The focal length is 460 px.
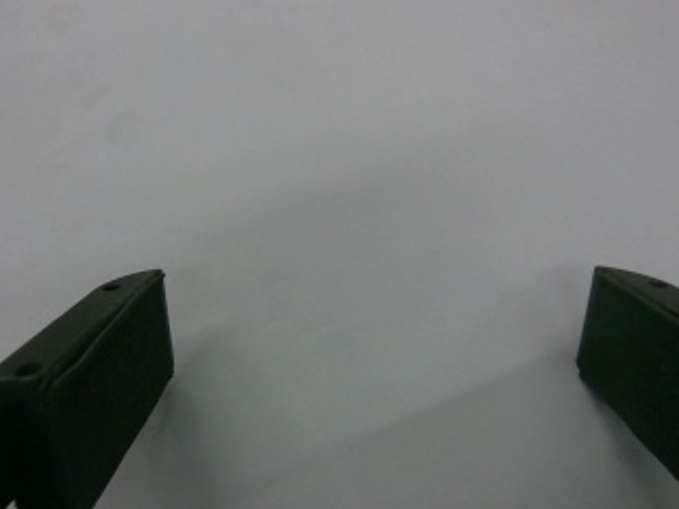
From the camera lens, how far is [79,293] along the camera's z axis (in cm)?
12.2

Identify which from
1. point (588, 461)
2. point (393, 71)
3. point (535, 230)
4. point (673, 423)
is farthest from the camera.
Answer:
point (393, 71)

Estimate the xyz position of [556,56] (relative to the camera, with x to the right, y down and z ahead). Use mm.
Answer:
(72, -65, 151)

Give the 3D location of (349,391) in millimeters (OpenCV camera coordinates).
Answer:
(2, 32, 106)

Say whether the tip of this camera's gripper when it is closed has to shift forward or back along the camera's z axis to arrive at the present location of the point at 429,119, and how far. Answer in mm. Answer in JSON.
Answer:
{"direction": "forward", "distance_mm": 27}

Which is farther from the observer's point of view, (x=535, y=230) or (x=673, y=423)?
(x=535, y=230)

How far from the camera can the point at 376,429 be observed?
10.2 centimetres

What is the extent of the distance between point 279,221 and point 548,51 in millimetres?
107

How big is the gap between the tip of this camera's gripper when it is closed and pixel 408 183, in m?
0.035

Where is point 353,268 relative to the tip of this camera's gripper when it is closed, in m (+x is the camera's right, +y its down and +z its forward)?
(-0.006, -0.004, 0.007)

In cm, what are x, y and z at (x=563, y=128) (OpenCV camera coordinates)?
(6.7, -3.8, 13.7)

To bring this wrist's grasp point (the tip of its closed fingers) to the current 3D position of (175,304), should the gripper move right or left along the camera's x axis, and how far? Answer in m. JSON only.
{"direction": "left", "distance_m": 0.052}

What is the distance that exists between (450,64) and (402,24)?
0.026 meters

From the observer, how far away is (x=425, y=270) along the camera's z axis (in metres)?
0.120

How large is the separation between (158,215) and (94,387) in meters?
0.073

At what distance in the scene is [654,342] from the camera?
0.073 metres

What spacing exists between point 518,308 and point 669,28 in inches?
4.70

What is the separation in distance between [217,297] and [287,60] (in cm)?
8.7

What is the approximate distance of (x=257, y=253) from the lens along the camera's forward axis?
12.4cm

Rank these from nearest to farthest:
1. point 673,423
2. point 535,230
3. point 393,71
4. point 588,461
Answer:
point 673,423
point 588,461
point 535,230
point 393,71

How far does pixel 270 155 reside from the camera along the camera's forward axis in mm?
138

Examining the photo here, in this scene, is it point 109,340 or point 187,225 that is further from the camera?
point 187,225

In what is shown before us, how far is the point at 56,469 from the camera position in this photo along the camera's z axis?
0.193ft

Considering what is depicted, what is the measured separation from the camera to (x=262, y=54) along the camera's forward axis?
0.520ft

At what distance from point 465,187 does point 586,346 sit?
0.176 ft

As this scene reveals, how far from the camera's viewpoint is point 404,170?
0.134 m

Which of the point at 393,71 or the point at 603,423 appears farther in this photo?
the point at 393,71
